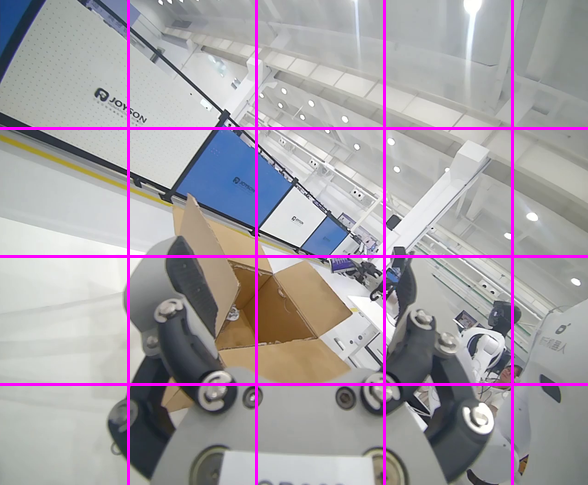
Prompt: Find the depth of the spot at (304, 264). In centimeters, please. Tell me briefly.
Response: 72cm from the camera.

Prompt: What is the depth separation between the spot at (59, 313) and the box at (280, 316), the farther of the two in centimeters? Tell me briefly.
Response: Depth difference is 27cm.

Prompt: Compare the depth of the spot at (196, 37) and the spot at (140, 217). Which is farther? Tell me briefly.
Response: The spot at (196, 37) is farther.

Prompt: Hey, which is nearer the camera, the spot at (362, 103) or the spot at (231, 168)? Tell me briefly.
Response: Going with the spot at (231, 168).

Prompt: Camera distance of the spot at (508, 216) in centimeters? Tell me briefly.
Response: The depth is 749cm.

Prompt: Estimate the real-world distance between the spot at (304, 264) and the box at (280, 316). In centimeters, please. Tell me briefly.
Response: Around 19cm, point to point.

